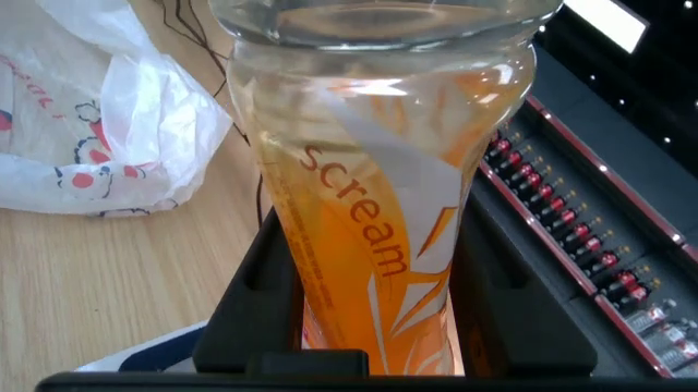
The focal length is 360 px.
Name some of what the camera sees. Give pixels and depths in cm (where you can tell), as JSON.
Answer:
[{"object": "bottle", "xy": [381, 163]}, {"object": "shopping bag", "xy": [98, 120], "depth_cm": 31.2}]

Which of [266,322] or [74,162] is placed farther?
[74,162]

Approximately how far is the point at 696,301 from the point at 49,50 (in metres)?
2.312

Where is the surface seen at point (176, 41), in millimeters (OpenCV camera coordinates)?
(-286, -265, 587)

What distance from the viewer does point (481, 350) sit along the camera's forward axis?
7.7 centimetres

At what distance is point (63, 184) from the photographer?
0.204 meters

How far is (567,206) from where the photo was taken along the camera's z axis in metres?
1.824

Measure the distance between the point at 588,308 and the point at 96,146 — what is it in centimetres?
193.5

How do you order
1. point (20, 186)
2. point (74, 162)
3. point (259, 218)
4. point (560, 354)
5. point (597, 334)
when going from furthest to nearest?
point (597, 334) → point (259, 218) → point (74, 162) → point (20, 186) → point (560, 354)

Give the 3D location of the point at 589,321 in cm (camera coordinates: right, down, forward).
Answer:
(109.6, 55.0, 159.6)

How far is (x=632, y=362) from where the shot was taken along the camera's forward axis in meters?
1.518

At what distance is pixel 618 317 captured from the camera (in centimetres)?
156.8

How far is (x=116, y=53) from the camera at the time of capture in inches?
14.21

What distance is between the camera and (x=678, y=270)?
64.56 inches

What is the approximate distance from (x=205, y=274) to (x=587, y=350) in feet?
0.924

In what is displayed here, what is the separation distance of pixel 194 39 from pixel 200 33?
0.062 meters

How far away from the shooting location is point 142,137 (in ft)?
1.032

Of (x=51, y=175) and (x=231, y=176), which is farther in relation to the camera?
(x=231, y=176)
